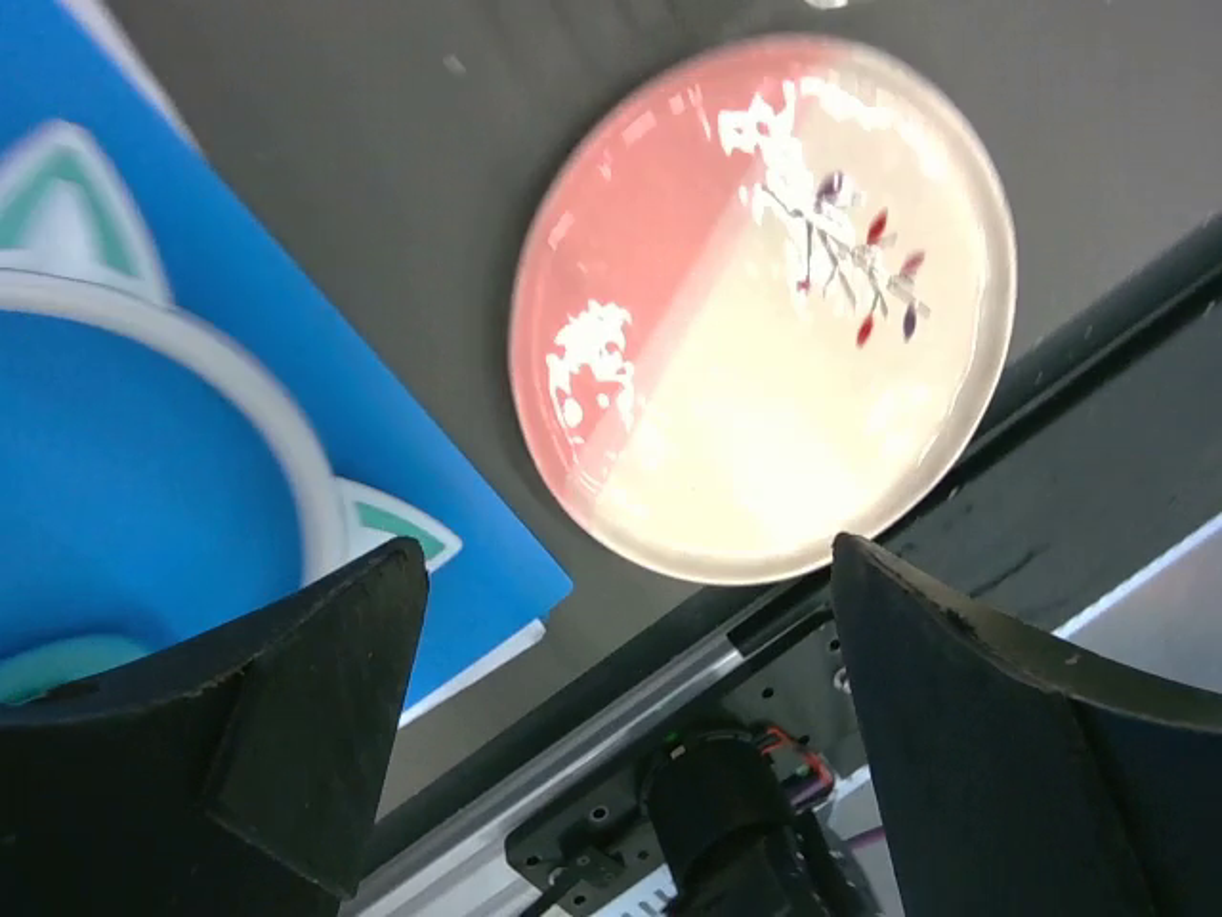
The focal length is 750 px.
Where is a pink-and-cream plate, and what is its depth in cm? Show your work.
Position in the image: (766, 287)
Edge pixels: (565, 507), (959, 112)
Span in pixels = sqrt((959 - 565)**2 + (507 - 112)**2) = 558 px
True span ~ 20.9 cm
Distance = focal length * true span / span in pixels = 750 * 20.9 / 558 = 28.1 cm
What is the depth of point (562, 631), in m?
0.327
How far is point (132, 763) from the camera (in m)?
0.064
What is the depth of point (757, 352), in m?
0.295
